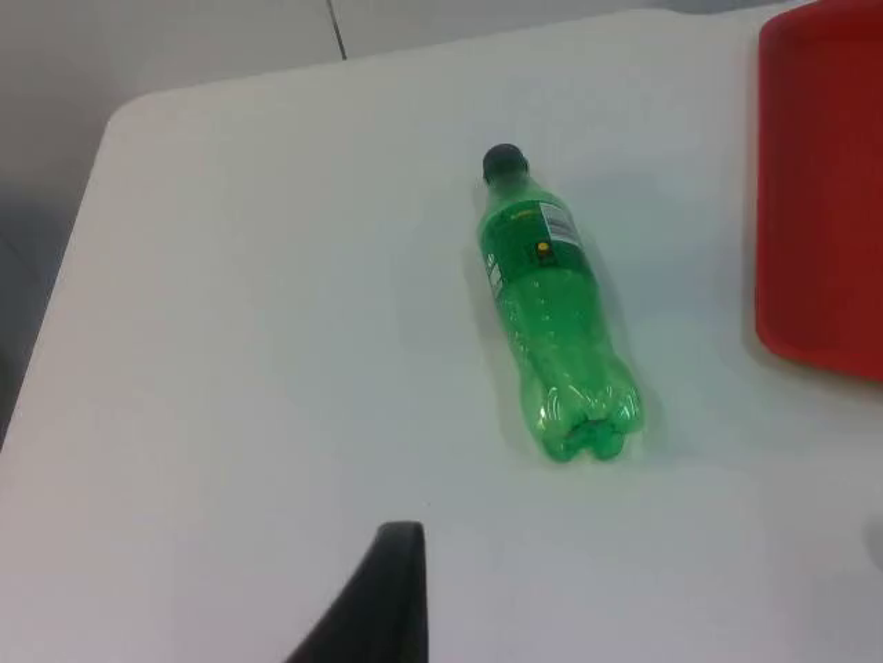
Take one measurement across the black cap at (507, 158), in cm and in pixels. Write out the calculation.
Physical size ≈ 2.8 cm
Edge pixels: (483, 165), (523, 155)
Apparent size = √((523 − 483)² + (165 − 155)²) = 41 px
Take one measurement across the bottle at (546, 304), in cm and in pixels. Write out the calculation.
Physical size ≈ 5.7 cm
Edge pixels: (500, 322), (596, 285)
Apparent size = √((596 − 500)² + (322 − 285)²) = 103 px
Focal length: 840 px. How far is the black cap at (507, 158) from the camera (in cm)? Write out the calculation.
Distance = focal length × physical size / apparent size = 840 × 2.8 / 41 = 57.4 cm
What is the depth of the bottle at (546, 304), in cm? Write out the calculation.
Distance = focal length × physical size / apparent size = 840 × 5.7 / 103 = 46.5 cm
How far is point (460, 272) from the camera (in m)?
0.559
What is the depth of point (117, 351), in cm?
55.8
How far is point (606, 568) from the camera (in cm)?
41.8
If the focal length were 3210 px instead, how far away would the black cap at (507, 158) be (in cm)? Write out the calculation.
Distance = focal length × physical size / apparent size = 3210 × 2.8 / 41 = 219.2 cm
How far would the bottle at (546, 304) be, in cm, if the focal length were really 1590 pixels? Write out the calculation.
Distance = focal length × physical size / apparent size = 1590 × 5.7 / 103 = 88.0 cm
